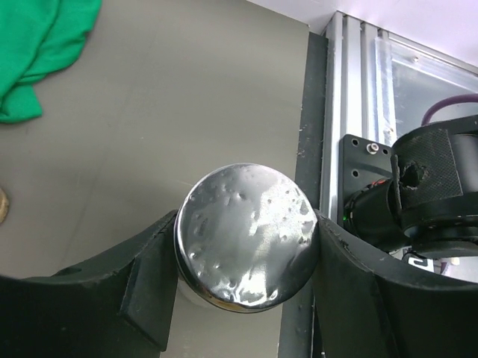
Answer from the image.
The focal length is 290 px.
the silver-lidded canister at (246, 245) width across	0.054 meters.
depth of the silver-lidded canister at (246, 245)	0.109 meters.
